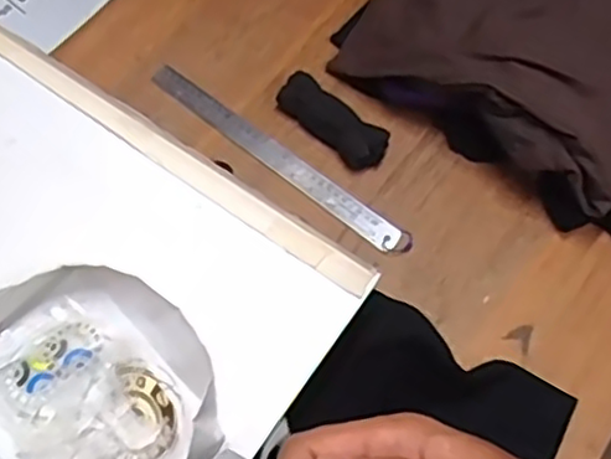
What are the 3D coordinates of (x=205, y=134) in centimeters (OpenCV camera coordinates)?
(-10.8, -10.2, 82.3)

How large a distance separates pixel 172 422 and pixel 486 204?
1.369ft

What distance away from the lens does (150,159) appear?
0.609m

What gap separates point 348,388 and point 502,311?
7.60 inches

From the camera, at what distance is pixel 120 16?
2.906ft

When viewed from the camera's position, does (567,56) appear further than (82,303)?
Yes

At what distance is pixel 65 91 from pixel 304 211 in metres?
0.266

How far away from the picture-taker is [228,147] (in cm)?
81.5

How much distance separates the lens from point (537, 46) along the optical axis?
0.787 m

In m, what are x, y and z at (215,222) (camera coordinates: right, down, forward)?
(-0.070, -0.005, 0.591)

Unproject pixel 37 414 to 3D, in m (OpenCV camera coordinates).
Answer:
(-0.181, 0.126, 0.517)

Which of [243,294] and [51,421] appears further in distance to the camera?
[243,294]

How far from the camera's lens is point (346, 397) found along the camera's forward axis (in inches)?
24.97

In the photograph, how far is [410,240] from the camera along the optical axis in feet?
2.522

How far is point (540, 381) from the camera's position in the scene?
2.318ft

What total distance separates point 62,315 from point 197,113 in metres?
0.347

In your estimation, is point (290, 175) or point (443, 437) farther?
point (290, 175)

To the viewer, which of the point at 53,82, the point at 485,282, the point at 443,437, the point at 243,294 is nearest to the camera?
the point at 443,437

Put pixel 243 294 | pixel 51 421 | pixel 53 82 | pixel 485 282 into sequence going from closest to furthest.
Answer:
1. pixel 51 421
2. pixel 243 294
3. pixel 53 82
4. pixel 485 282

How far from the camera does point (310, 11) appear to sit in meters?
0.895

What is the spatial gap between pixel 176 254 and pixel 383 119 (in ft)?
1.092

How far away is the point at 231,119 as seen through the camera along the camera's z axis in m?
0.829

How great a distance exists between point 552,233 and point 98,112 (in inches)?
17.83
